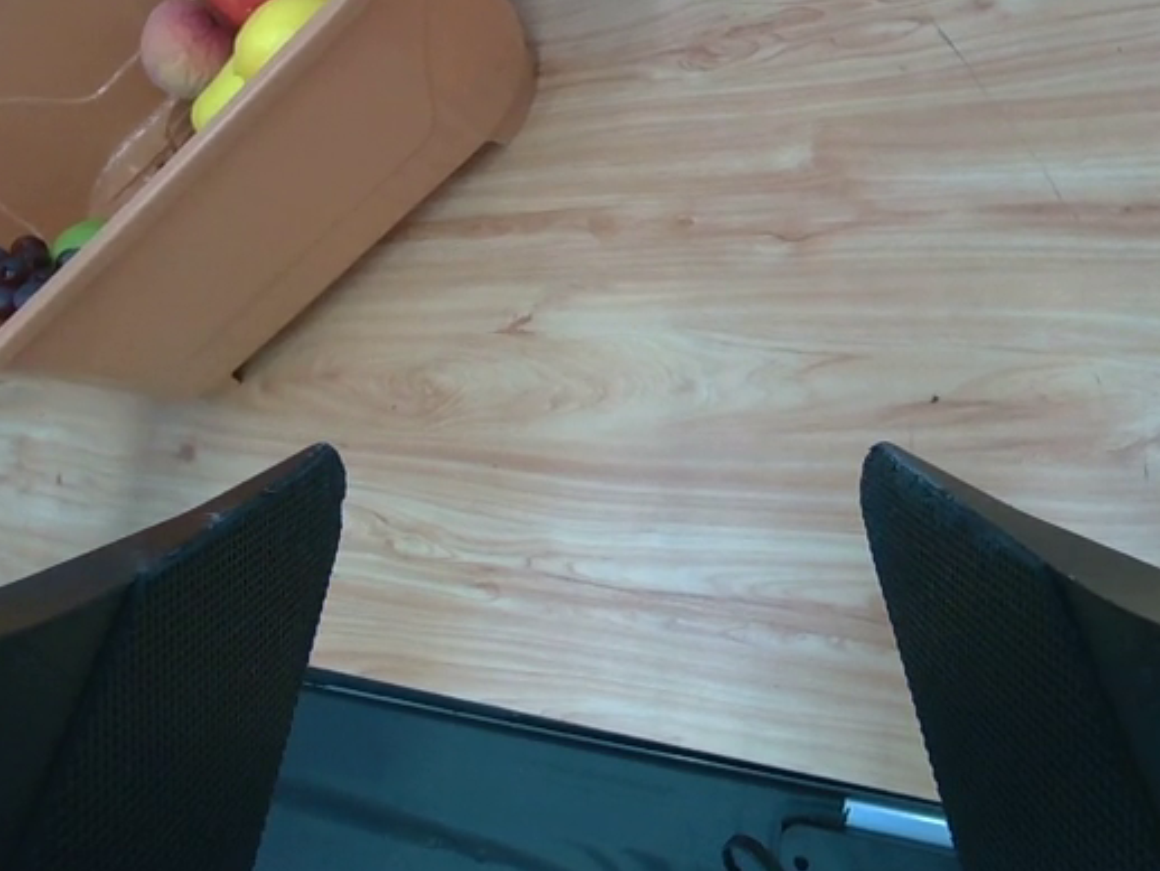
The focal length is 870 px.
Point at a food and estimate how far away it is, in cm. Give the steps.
Pixel: (186, 43)
Edge pixels: (152, 82), (210, 10)
Size in pixels = sqrt((210 - 152)^2 + (82 - 10)^2) = 92 px
Real size ≈ 6.2 cm
Distance = focal length * real size / size in pixels = 870 * 6.2 / 92 = 58.6 cm
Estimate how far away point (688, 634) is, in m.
0.410
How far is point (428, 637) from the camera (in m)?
0.468
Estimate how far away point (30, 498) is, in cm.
63.8
